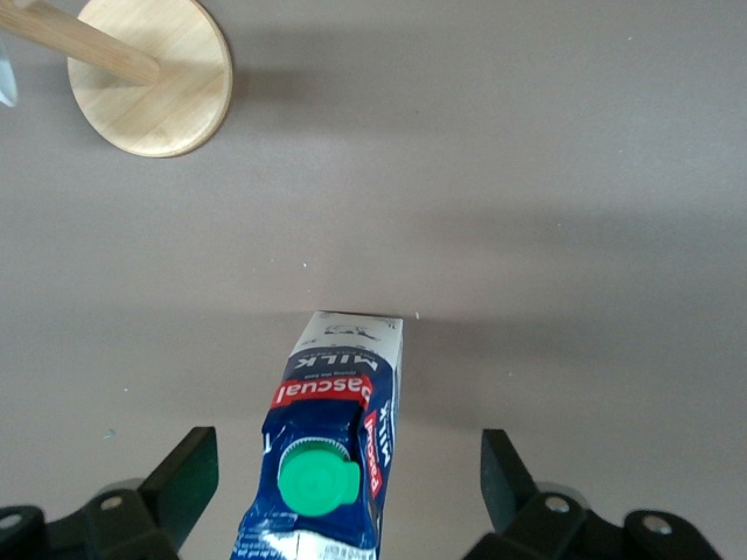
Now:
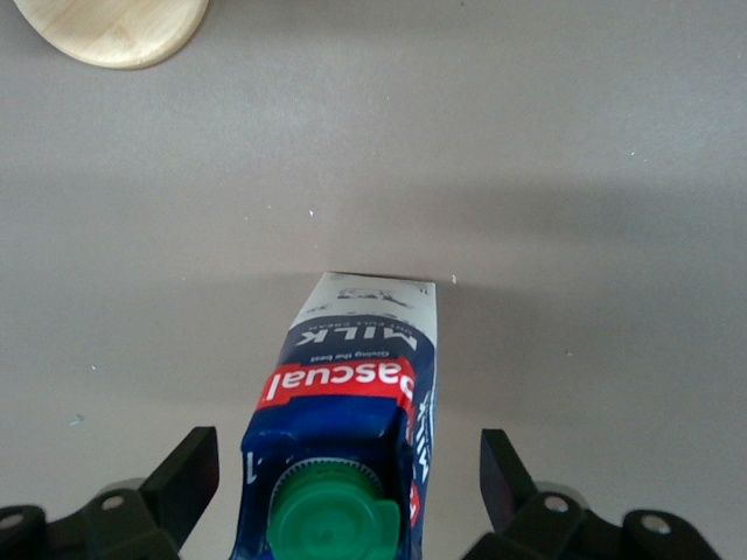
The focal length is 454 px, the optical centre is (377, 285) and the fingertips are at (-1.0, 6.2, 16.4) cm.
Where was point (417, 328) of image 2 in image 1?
[379, 355]
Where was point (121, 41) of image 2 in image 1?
[161, 138]
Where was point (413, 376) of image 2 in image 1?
[371, 386]
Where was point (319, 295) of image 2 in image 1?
[311, 330]
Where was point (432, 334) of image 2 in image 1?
[392, 359]
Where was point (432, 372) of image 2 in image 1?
[391, 386]
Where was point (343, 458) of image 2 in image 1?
[325, 438]
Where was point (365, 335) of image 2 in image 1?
[342, 360]
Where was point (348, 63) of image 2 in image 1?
[333, 153]
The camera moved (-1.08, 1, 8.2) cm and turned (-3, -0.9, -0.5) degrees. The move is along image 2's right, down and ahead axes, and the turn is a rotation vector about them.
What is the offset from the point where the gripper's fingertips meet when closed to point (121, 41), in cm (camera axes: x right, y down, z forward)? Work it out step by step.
Match in image 1: (161, 138)
Lens distortion: small
Without the rotation = (161, 138) rotated by (3, 0.9, 0.5) degrees = (167, 111)
Parallax in y = 111 - 41 = 70 px
Pixels from centre = 111 - 285 = -174 px
Depth = (focal length × move down - pixels from centre × move ahead) / parallax = (454 × 1 - (-174) × 8.2) / 70 = (454 - (-1426.8)) / 70 = 1880.8 / 70 = 26.9 cm
Right of the camera ≈ -15.3 cm
Down from the camera ≈ -14.6 cm
From the fingertips = (right, down, depth) - fingertips = (-15.3, -14.6, 26.9) - (-1.0, 6.2, 16.4) = (-14.3, -20.8, 10.5) cm
If I closed now, would that point be between the fingertips? no
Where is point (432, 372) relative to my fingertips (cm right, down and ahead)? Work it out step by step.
Match in image 1: (391, 386)
Lens distortion: small
Without the rotation = (391, 386) rotated by (3, 0.9, 0.5) degrees = (397, 362)
Parallax in x = 397 - 432 = -35 px
Pixels from centre = 397 - 377 = 20 px
Depth = (focal length × move right - pixels from centre × move ahead) / parallax = (454 × (-1.08) - 20 × 8.2) / (-35) = (-490.32 - 164) / (-35) = -654.32 / (-35) = 18.7 cm
Right of the camera = (x - centre x) × depth / focal length = (432 - 377) × 18.7 / 454 = 2.3 cm
Down from the camera = (y - centre y) × depth / focal length = (372 - 285) × 18.7 / 454 = 3.6 cm
From the fingertips = (right, down, depth) - fingertips = (2.3, 3.6, 18.7) - (-1.0, 6.2, 16.4) = (3.3, -2.6, 2.3) cm
If I closed now, would that point be between the fingertips? no
